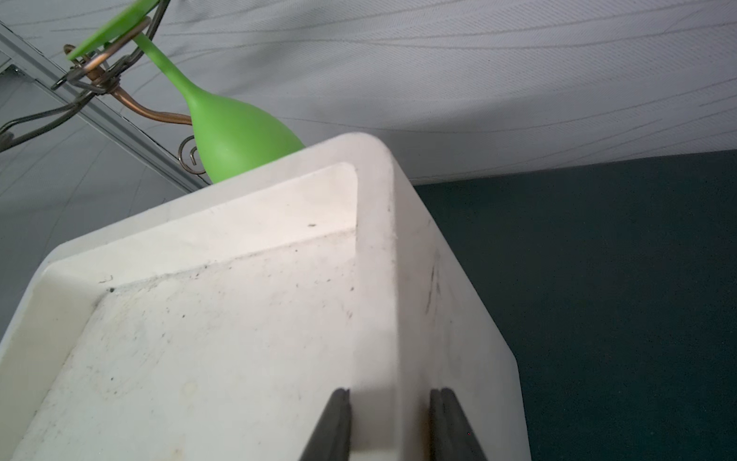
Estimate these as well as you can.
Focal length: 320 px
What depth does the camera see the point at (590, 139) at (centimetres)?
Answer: 36.6 centimetres
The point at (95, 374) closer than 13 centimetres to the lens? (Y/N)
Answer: N
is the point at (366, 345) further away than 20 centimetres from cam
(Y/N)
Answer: N
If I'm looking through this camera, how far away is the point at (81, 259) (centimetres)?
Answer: 20.1 centimetres
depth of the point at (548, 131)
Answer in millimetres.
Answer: 378 millimetres
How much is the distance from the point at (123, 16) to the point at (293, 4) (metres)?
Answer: 0.199 metres
